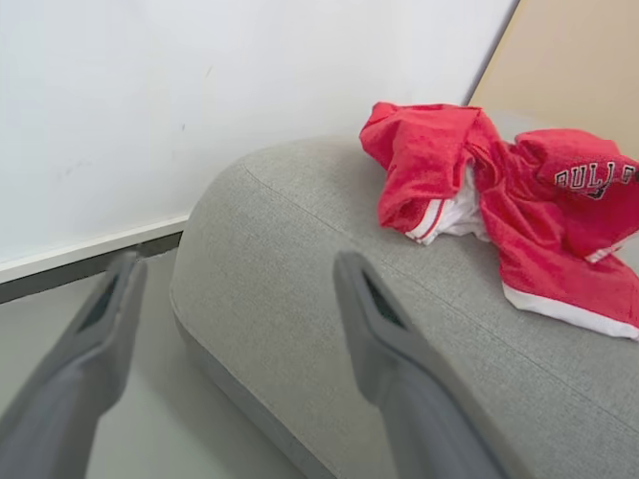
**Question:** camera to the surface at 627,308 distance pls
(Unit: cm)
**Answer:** Looks like 42.2 cm.

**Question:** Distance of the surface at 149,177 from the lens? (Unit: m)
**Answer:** About 0.721 m.

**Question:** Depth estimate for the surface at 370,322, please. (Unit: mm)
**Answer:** The surface at 370,322 sits about 86 mm away.

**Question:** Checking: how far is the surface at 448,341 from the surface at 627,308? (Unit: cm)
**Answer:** Around 14.6 cm.

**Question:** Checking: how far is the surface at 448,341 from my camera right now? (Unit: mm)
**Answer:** I'd say 410 mm.

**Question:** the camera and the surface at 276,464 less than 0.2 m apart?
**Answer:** no

